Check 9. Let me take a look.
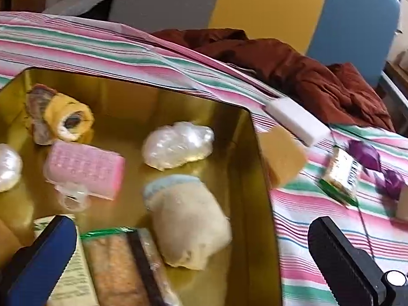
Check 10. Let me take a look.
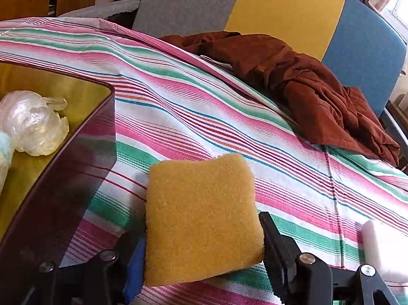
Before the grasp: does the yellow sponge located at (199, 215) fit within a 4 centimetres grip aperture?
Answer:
no
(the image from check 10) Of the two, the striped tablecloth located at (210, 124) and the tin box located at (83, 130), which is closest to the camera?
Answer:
the tin box
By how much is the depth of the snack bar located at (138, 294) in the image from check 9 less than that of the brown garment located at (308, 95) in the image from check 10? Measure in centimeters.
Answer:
7.0 centimetres
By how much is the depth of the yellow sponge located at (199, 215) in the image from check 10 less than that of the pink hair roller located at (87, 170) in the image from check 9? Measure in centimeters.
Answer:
12.3 centimetres
